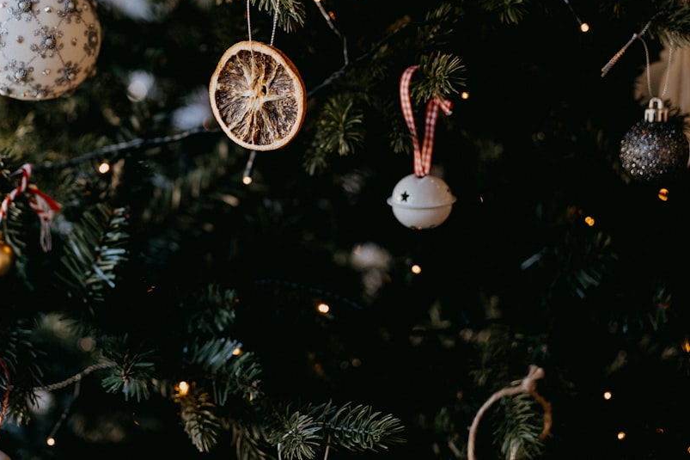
camera distance: pixel (190,228) less than pixel (466,37)?
No

What's the distance from my viewpoint to the dried orange slice ornament near (258,96)?
~53.4 cm

How much farther from the viewer is pixel (178,70) than pixel (198,327)?
~18.2 cm

i need the depth for the hanging string near (429,124)
~57.5 cm

Let me check the distance from the hanging string near (429,124) to the dried orange slice ornament near (258,96).
~11.5 cm

